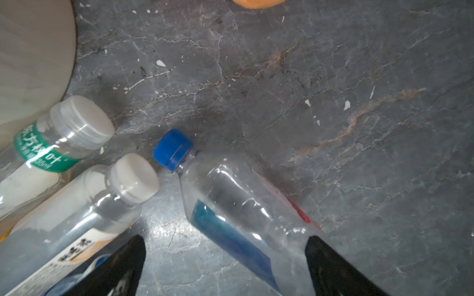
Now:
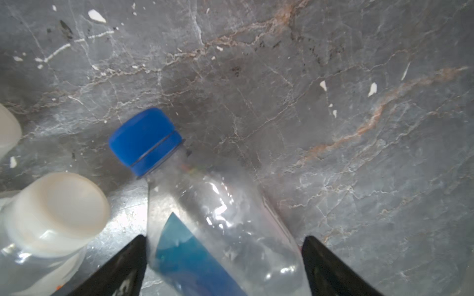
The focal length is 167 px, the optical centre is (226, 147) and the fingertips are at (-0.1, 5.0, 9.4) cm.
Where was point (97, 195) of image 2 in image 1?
[153, 172]
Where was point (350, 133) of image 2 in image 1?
[332, 137]
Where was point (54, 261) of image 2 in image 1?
[130, 206]
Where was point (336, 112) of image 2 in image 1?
[319, 122]
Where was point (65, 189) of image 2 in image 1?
[139, 163]
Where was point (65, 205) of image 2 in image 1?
[140, 171]
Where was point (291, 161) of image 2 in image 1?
[286, 157]
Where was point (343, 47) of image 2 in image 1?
[320, 76]
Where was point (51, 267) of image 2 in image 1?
[129, 210]
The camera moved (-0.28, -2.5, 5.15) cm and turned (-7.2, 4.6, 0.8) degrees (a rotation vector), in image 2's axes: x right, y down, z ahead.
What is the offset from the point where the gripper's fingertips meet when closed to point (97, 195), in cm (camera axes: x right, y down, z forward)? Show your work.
Same point in image 1: (153, 172)
Lens distortion: small
Corrected for the turn = (153, 172) rotated by (7.2, -4.6, -0.8) degrees = (138, 153)
Disparity in y = 153 - 195 = -42 px
Pixels from centre = 153 - 147 = 6 px
Depth = (focal length × move down - pixels from centre × move ahead) / disparity = (167 × (-2.5) - 6 × 5.15) / (-42) = (-417.5 - 30.9) / (-42) = -448.4 / (-42) = 10.7 cm
Right of the camera ≈ -8.3 cm
Down from the camera ≈ 2.9 cm
Offset = (right, down, depth) - fingertips = (-8.3, 2.9, 10.7) - (-0.1, 5.0, 9.4) = (-8.2, -2.1, 1.3) cm
Between the fingers? no
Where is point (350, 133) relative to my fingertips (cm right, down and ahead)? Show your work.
Same point in image 1: (332, 137)
Lens distortion: small
Corrected for the turn = (332, 137) rotated by (7.2, -4.6, -0.8) degrees = (315, 115)
Disparity in x = 315 - 350 = -35 px
Pixels from centre = 315 - 226 = 89 px
Depth = (focal length × move right - pixels from centre × move ahead) / disparity = (167 × (-0.28) - 89 × 5.15) / (-35) = (-46.76 - 458.35) / (-35) = -505.11 / (-35) = 14.4 cm
Right of the camera = (x - centre x) × depth / focal length = (350 - 226) × 14.4 / 167 = 10.7 cm
Down from the camera = (y - centre y) × depth / focal length = (133 - 147) × 14.4 / 167 = -1.2 cm
Offset = (right, down, depth) - fingertips = (10.7, -1.2, 14.4) - (-0.1, 5.0, 9.4) = (10.8, -6.2, 5.0) cm
Between the fingers? no
